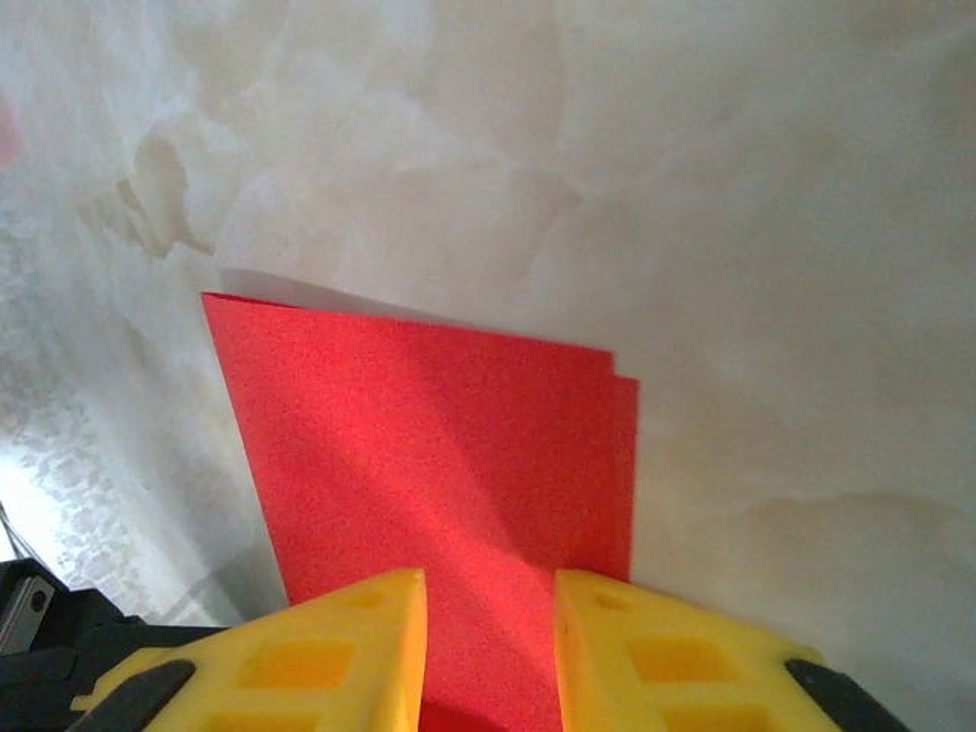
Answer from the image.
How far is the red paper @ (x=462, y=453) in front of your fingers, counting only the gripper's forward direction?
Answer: About 0.5 inches along the axis.
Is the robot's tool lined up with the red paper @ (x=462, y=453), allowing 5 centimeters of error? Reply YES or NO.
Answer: YES
